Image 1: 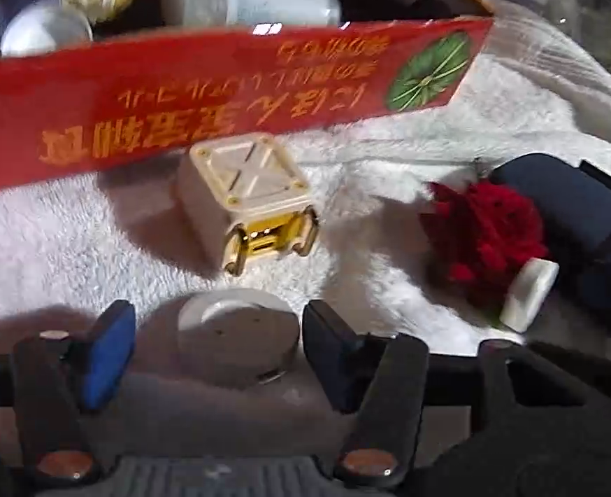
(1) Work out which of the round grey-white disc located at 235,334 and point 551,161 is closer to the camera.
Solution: The round grey-white disc located at 235,334.
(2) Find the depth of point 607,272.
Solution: 19.0 cm.
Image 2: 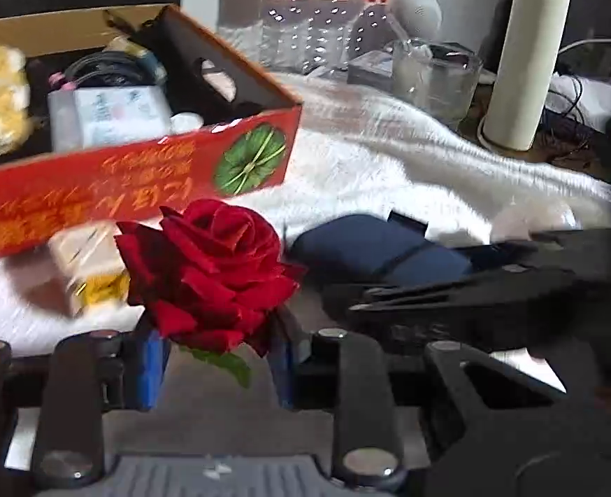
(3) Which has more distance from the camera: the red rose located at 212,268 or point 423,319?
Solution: Point 423,319.
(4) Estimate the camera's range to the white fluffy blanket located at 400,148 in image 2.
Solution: 40.2 cm.
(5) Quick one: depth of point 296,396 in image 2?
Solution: 10.7 cm.
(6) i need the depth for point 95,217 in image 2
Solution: 29.6 cm.
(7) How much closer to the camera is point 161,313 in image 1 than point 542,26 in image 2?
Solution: 30.1 cm.
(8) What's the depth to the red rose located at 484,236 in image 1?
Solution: 18.7 cm.
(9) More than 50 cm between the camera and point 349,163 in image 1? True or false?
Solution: False.
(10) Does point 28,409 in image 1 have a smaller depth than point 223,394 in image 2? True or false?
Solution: True.
